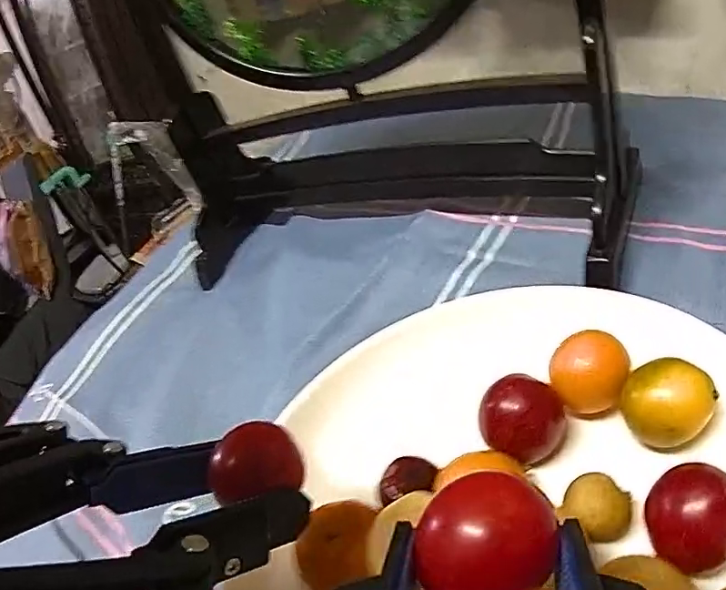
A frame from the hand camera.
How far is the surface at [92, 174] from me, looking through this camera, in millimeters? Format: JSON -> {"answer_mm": 1697}
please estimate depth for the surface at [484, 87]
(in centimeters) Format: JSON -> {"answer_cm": 32.4}
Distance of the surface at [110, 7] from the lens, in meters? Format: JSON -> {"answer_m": 1.246}
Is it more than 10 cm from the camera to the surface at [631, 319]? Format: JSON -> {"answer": true}
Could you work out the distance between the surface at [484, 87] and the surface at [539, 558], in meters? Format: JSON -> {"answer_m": 0.293}
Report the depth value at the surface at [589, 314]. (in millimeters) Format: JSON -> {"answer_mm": 257}
